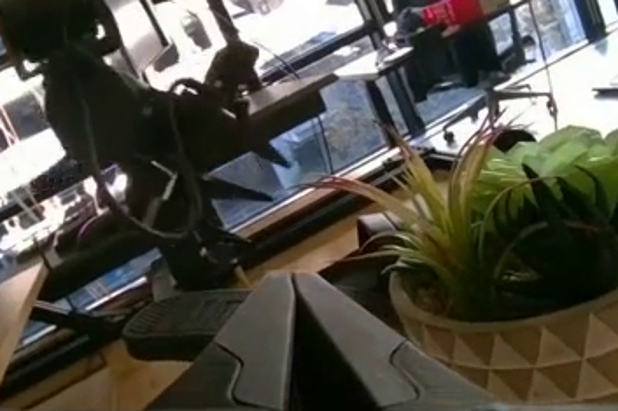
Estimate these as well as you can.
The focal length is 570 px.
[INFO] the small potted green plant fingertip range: 16 cm
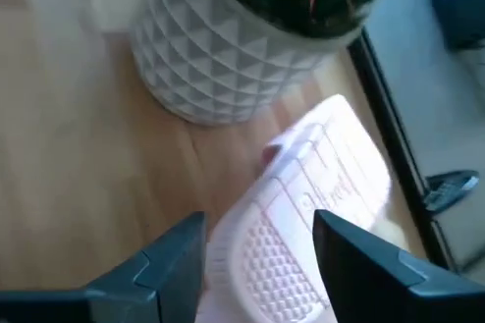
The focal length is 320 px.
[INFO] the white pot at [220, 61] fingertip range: 11 cm
